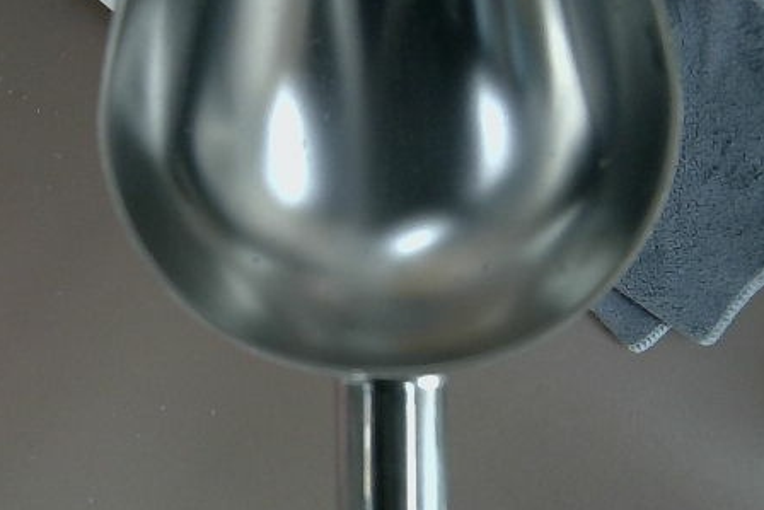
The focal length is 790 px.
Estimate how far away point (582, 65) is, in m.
0.17
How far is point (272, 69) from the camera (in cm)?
14.6
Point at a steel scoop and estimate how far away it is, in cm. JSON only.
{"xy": [387, 104], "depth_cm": 14.4}
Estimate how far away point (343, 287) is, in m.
0.14
